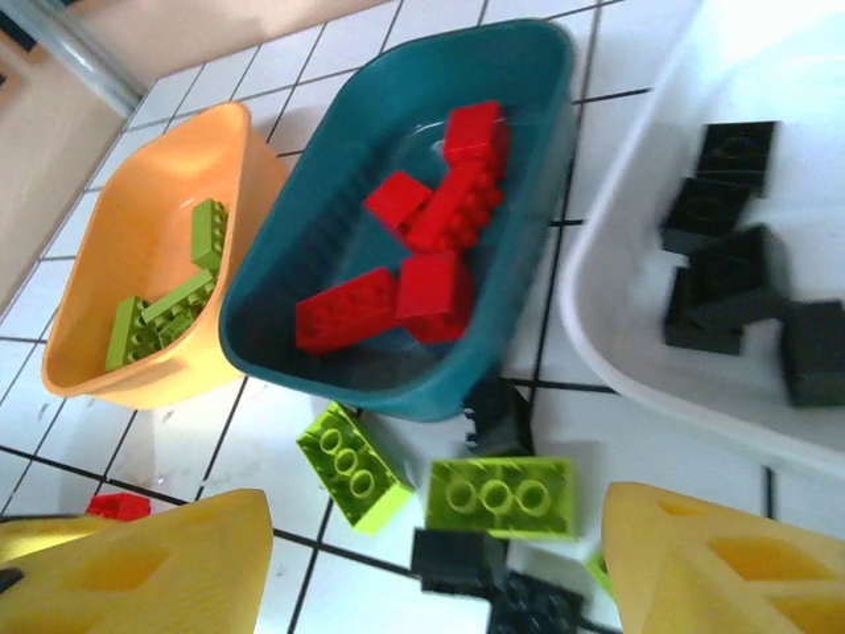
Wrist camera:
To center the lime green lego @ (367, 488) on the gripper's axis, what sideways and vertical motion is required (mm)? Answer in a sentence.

You'd move 30 mm to the left and 118 mm down.

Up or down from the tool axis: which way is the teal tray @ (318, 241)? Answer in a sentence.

To aim directly at the teal tray @ (318, 241), the end effector must shift, in its own frame, down.

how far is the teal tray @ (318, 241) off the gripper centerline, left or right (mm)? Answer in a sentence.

That's 71 mm to the left.

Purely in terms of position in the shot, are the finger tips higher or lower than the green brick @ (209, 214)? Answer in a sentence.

The finger tips are lower in the shot.

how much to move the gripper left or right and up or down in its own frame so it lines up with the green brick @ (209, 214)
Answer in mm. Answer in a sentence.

To center the green brick @ (209, 214) on the tool axis, the gripper moves 172 mm to the left and 35 mm down.

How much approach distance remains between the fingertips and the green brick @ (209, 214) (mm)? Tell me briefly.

Estimated 337 mm.

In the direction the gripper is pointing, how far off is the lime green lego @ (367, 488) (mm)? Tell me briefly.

Looks like 128 mm.

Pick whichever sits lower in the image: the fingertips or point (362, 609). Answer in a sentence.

In the image, point (362, 609) appears lower than the fingertips.

